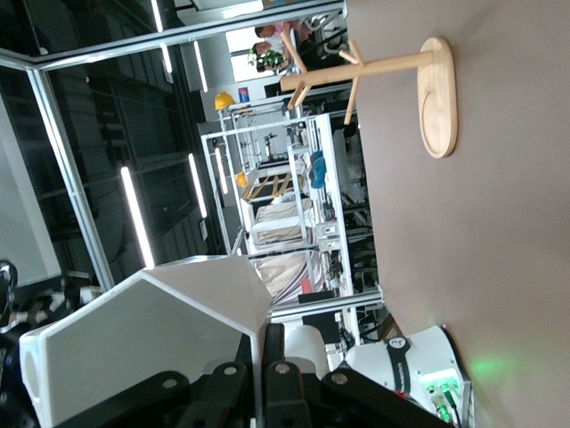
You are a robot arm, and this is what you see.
| dist the spot at pixel x=548, y=407 to the spot at pixel x=262, y=376 (centimeters) | 57.5 |
| camera depth of the spot at pixel x=506, y=192 (centimeters) | 50.0 |
| the spot at pixel x=497, y=68 depth value (centimeters) | 46.8 |
| closest between the spot at pixel x=461, y=219 and the spot at pixel x=548, y=407 | spot at pixel x=548, y=407 |
| Distance (the spot at pixel x=461, y=219, the spot at pixel x=432, y=267) (centimeters) | 24.4 |
| the spot at pixel x=432, y=267 z-depth (centimeters) | 86.7 |
| the spot at pixel x=262, y=376 distance to camera (centimeters) | 13.0 |
